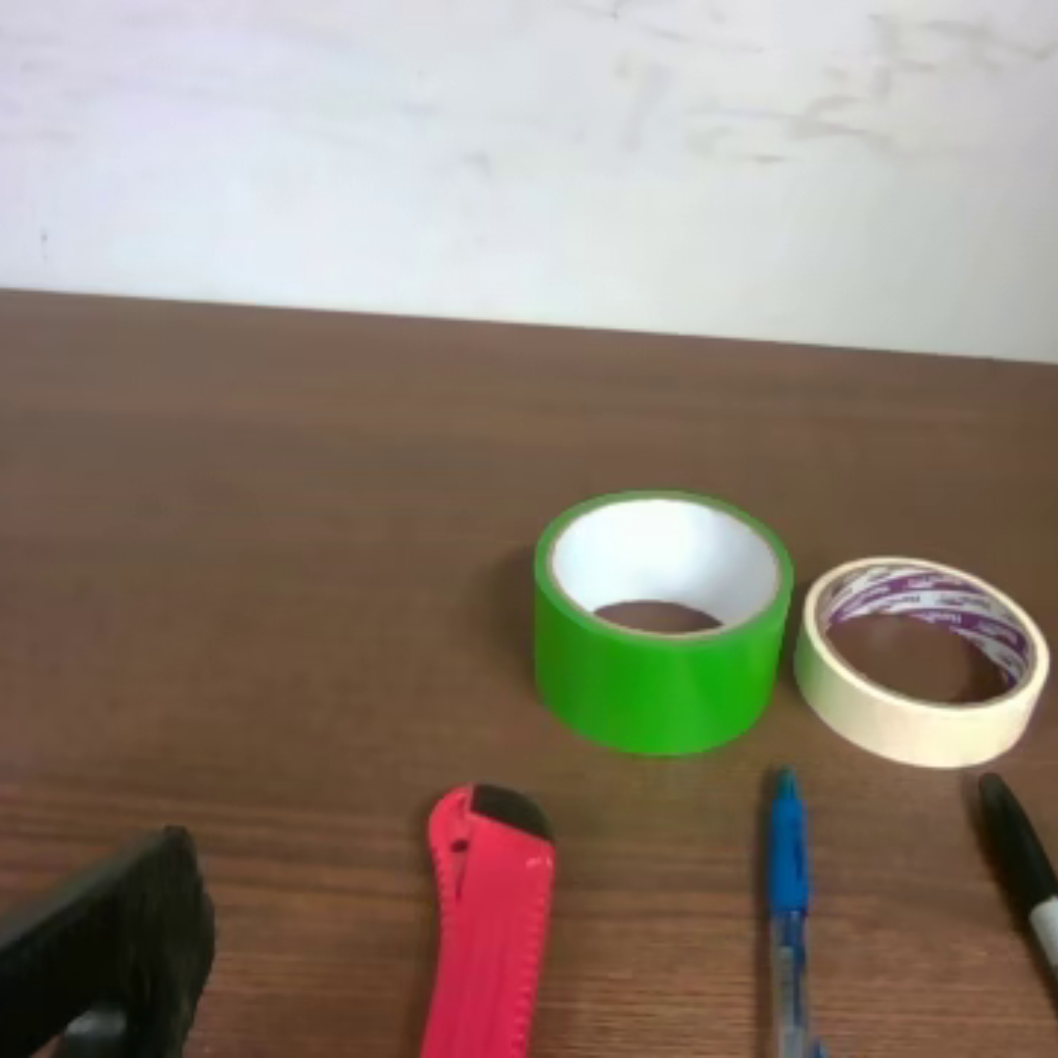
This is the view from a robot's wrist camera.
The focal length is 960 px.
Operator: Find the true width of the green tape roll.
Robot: It measures about 8.1 cm.
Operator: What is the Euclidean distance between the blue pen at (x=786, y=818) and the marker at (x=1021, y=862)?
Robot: 7.3 cm or so.
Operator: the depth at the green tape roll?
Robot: I'd estimate 30.6 cm.
